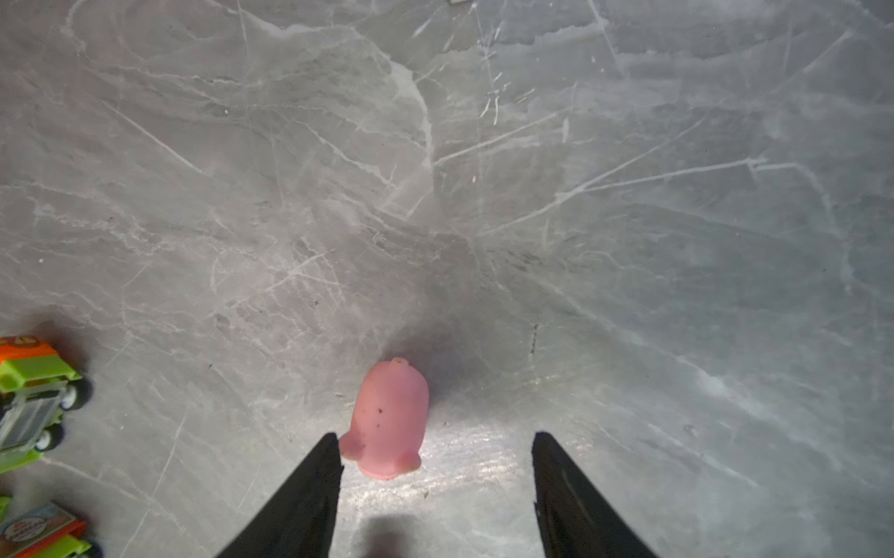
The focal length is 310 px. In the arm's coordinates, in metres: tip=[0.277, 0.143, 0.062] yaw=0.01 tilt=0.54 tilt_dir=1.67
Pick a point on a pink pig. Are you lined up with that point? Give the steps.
Pink pig: pixel (380, 442)
Going straight down, the gripper lands at: (444, 397)
Gap right in the image ~ -0.024 m
Gap up in the image ~ -0.009 m
Image right, in the arm's axes = (cos(yaw), sin(yaw)) = (cos(0.01), sin(0.01)) = (1.000, 0.010)
Image up, in the arm's axes = (-sin(yaw), cos(yaw)) = (-0.010, 1.000)
Move = gap right * image right + gap up * image up = -0.024 * (1.000, 0.010) + (-0.009) * (-0.010, 1.000) = (-0.024, -0.009) m
Goal = tip + move = (0.277, 0.143) + (-0.024, -0.009) = (0.253, 0.134) m
Distance to move = sqrt((-0.024)**2 + (-0.009)**2) = 0.026 m
Lined up (within 0.02 m)? 0.026 >= 0.02, so no
